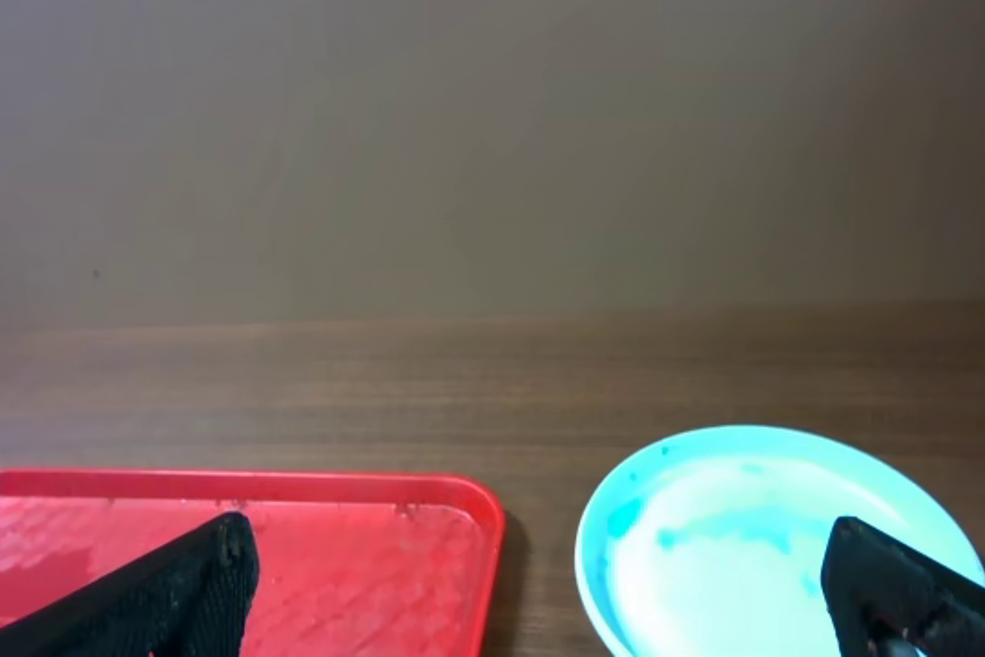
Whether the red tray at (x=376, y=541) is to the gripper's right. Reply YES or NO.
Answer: NO
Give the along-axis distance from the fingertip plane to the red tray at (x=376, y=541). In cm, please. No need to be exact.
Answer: 19 cm or so.
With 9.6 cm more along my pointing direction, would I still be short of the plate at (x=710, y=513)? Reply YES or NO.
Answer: YES
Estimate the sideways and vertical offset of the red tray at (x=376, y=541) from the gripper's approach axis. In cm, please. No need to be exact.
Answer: Move the gripper 10 cm left and 19 cm down.
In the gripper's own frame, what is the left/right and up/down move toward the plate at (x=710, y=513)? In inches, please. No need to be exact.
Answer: To center the plate at (x=710, y=513) on the tool axis, the gripper moves 4 in right and 6 in down.
